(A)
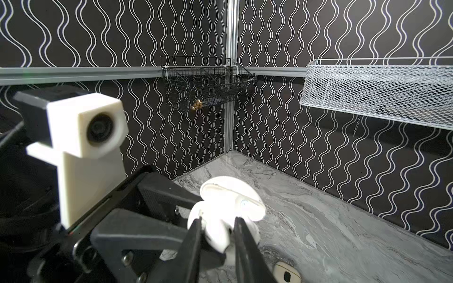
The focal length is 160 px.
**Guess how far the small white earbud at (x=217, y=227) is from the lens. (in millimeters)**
95

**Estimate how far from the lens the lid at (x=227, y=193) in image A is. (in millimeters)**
111

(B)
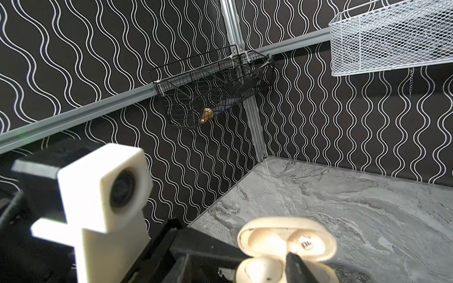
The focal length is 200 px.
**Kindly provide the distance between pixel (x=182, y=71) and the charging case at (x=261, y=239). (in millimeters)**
615

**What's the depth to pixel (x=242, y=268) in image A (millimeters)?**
68

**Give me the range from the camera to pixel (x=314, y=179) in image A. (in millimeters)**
642

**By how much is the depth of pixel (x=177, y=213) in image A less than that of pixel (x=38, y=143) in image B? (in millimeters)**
294

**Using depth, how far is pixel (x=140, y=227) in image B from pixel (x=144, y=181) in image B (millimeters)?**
41

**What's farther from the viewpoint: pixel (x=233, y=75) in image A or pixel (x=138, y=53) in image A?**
pixel (x=233, y=75) in image A

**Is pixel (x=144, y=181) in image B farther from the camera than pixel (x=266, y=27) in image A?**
No.

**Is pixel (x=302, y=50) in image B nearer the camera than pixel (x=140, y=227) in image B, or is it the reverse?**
pixel (x=140, y=227) in image B

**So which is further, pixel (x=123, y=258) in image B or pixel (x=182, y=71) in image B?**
pixel (x=182, y=71) in image B

